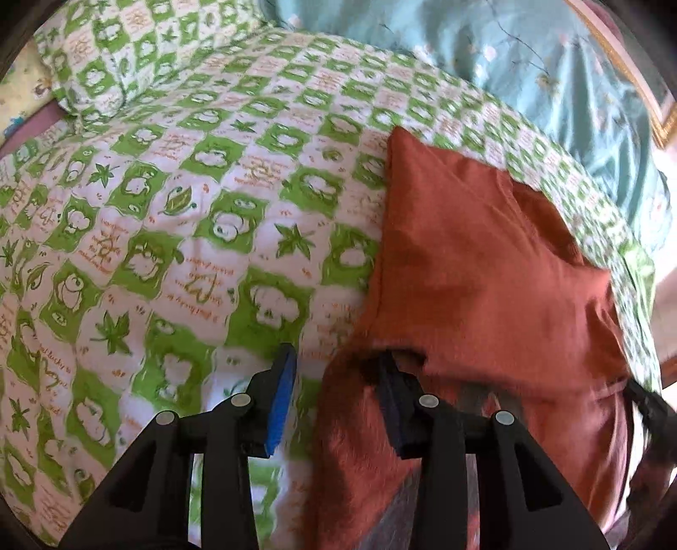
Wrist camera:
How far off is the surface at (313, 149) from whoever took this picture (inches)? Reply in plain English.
The z-distance from the camera to the surface at (313, 149) is 7.8 inches.
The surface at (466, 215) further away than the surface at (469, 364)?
yep
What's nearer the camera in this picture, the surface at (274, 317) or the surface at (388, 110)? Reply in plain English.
Of the surface at (274, 317) and the surface at (388, 110), the lower depth value goes to the surface at (274, 317).
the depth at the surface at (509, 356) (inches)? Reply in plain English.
The estimated depth of the surface at (509, 356) from the camera is 4.7 inches.
